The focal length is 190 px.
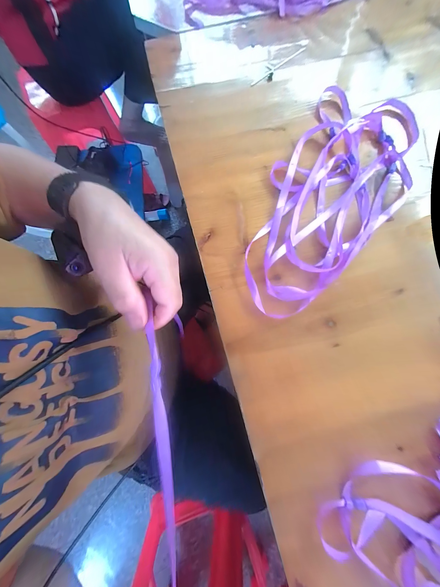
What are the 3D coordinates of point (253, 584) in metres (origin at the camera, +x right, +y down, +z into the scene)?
(0.123, 1.081, 0.704)

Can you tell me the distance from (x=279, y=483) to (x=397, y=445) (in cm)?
13.1

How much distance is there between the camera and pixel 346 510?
190 mm

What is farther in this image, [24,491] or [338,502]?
[338,502]

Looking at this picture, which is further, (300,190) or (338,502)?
(300,190)

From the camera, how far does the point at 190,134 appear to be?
0.985 ft

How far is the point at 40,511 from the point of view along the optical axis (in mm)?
161

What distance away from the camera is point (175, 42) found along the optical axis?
0.32m

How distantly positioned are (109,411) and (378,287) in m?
0.36

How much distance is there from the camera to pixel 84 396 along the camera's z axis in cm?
20.1

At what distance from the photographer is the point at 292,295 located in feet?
0.76

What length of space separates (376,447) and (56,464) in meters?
0.32

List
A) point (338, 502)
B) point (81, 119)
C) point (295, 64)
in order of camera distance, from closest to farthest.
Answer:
point (338, 502)
point (295, 64)
point (81, 119)

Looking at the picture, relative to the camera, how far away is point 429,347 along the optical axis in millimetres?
221

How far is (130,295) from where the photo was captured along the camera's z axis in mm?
150

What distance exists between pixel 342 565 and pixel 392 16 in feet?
2.55

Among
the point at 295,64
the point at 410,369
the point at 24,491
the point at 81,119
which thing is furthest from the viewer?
the point at 81,119

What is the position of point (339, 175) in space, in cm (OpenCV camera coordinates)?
(17.0, -16.7, 26.9)

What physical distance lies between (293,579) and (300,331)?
23.3cm

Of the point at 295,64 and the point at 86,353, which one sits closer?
the point at 86,353

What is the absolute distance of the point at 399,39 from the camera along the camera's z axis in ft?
1.06

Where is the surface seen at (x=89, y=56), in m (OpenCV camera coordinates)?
(-0.398, -0.723, 0.578)

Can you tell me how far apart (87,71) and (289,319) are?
38.87 inches
